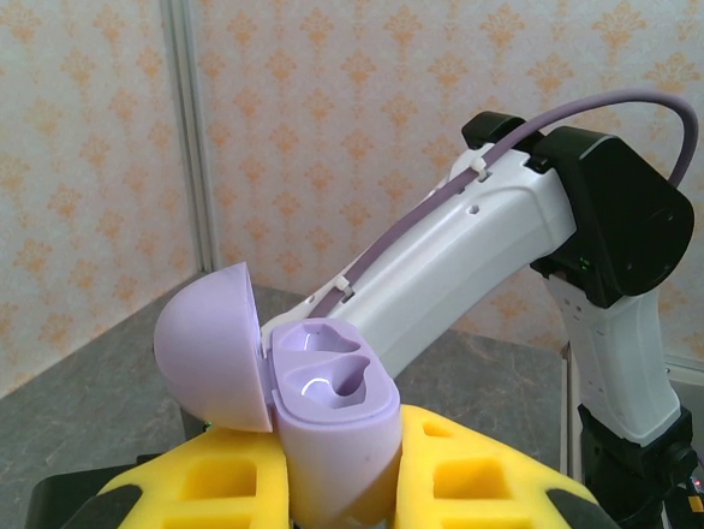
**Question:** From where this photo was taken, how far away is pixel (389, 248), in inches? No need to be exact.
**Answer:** Along the camera's viewing axis, pixel (389, 248) is 10 inches out.

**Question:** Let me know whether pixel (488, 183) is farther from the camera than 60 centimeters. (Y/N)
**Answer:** N

